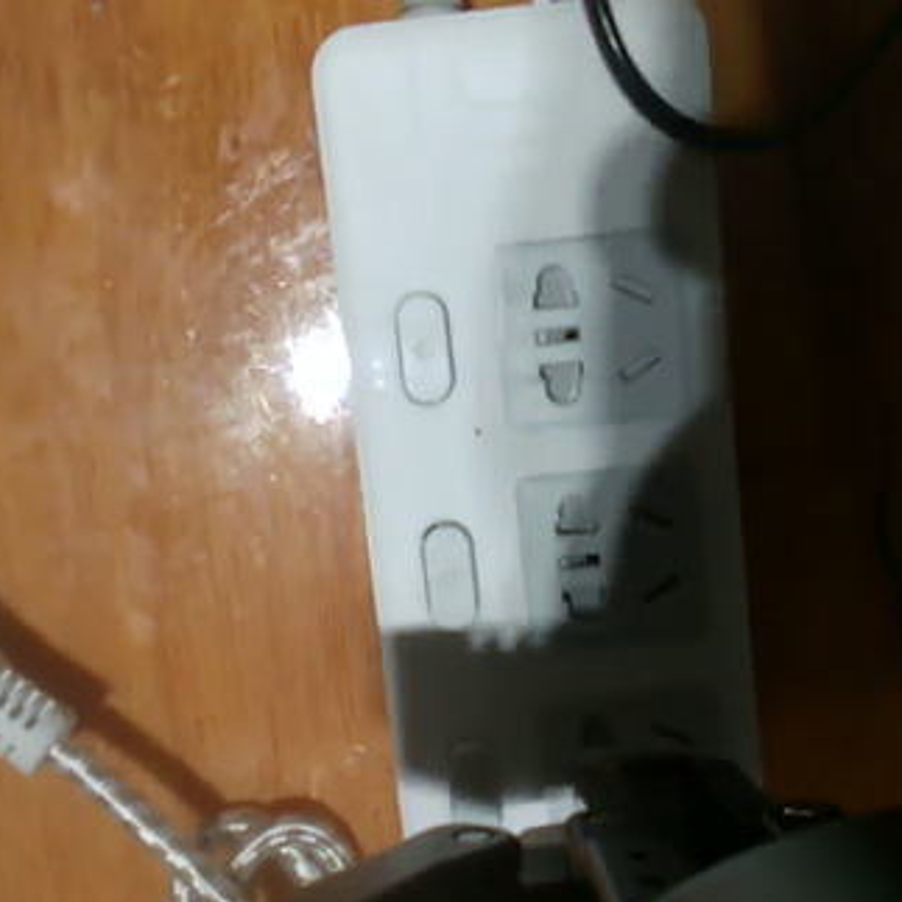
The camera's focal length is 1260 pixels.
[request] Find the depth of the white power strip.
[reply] approximately 22cm
